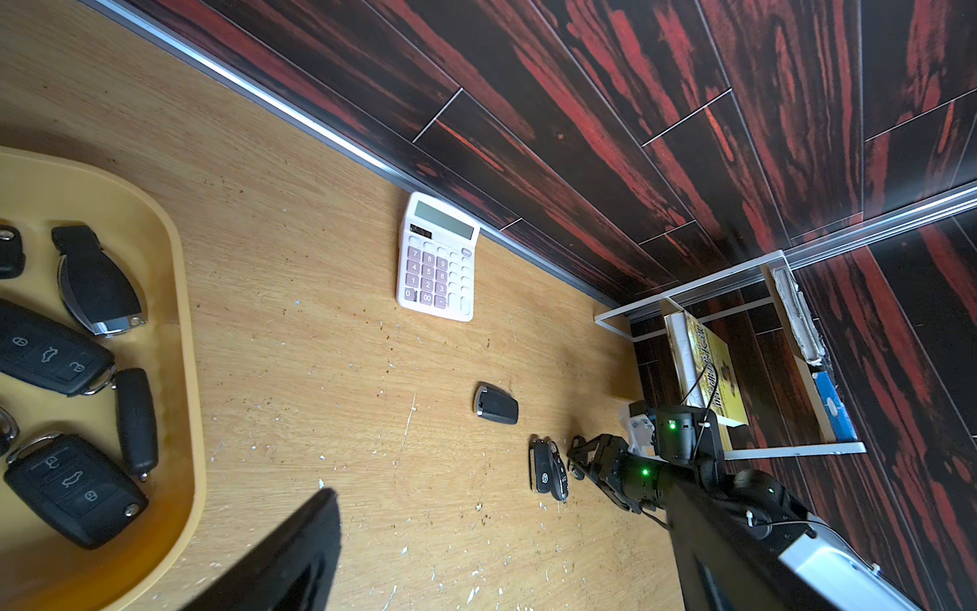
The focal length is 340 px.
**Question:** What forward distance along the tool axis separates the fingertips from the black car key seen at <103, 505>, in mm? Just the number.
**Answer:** 76

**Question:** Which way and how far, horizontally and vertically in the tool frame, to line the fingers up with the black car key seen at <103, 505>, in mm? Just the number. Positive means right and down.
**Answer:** [-246, 109]

